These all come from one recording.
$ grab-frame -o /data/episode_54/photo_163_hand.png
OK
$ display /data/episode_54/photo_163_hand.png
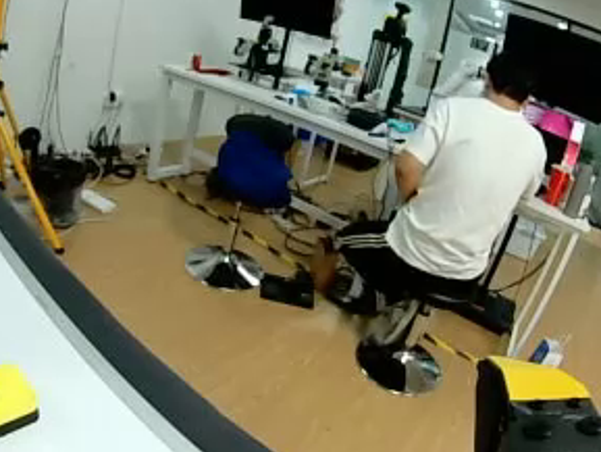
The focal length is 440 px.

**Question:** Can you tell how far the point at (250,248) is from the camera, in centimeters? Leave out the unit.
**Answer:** 230

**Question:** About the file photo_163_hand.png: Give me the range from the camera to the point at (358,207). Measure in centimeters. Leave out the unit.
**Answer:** 338

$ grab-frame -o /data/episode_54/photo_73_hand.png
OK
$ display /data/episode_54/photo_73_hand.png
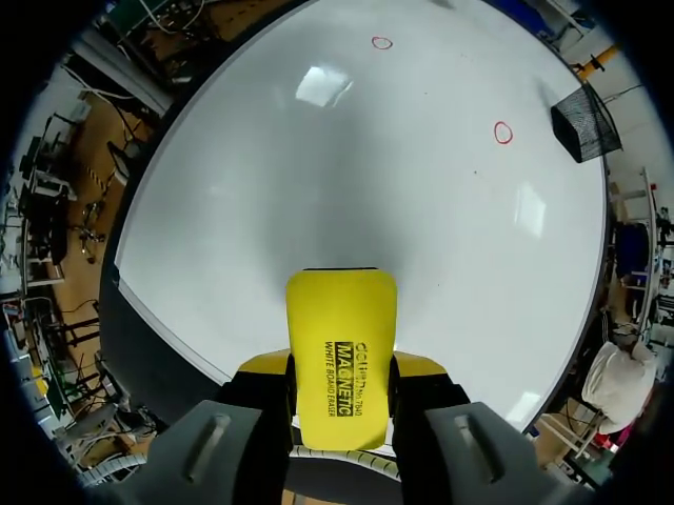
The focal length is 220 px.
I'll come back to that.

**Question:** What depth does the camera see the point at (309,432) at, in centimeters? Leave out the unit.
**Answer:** 9

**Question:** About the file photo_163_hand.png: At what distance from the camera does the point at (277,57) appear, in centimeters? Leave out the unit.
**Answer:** 265

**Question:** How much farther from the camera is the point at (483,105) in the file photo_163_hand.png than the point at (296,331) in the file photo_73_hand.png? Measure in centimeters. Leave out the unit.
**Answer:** 121

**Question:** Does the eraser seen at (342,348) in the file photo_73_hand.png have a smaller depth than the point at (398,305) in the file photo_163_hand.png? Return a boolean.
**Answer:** True

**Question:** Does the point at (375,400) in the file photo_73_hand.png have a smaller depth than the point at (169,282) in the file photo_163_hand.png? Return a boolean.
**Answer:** True

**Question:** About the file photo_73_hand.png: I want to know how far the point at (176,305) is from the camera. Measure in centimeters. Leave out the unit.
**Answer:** 16

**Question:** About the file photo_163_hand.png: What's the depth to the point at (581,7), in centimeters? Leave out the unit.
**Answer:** 412

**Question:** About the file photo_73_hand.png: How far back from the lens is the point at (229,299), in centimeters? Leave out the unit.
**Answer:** 16

